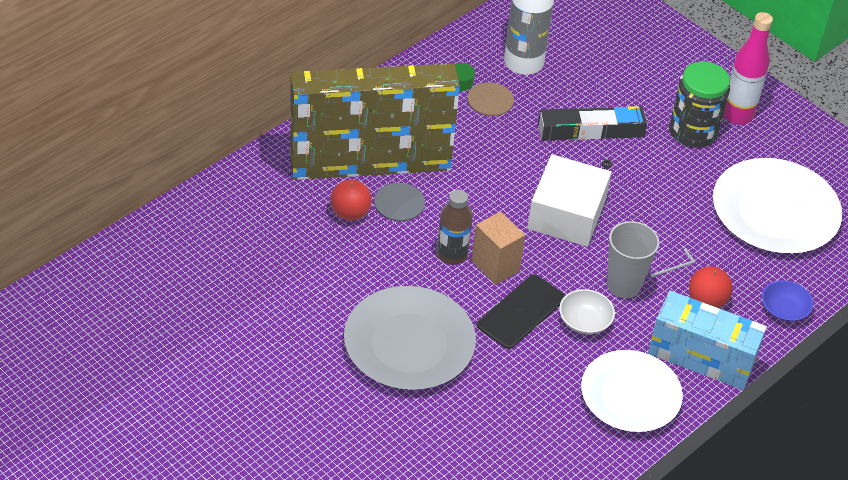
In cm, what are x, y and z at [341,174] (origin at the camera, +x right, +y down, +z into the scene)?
(-14.3, -11.4, 306.9)

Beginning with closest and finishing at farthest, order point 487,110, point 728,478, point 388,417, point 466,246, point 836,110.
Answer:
point 728,478 < point 388,417 < point 466,246 < point 487,110 < point 836,110

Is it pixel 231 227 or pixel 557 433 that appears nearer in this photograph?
pixel 557 433

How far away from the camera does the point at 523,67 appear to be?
326.6 centimetres

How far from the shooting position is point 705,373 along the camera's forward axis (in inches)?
111.41

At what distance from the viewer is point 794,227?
3058mm

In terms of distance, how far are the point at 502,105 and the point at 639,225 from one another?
0.44 metres

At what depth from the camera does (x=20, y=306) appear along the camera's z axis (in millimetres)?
2840

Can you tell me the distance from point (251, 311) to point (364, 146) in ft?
1.20

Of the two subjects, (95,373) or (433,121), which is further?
(433,121)

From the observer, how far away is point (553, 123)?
314.4 centimetres

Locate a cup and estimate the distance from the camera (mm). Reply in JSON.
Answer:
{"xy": [630, 257], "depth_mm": 2840}

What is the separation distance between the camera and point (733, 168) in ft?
10.24

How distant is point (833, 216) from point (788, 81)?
1.59 meters

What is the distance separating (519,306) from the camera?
2.90 meters

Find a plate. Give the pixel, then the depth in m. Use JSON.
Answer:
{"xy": [631, 390], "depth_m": 2.800}

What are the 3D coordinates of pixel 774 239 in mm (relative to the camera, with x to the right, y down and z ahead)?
(602, -1, 3033)

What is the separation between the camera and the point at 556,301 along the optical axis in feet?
9.54

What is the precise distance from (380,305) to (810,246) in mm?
750
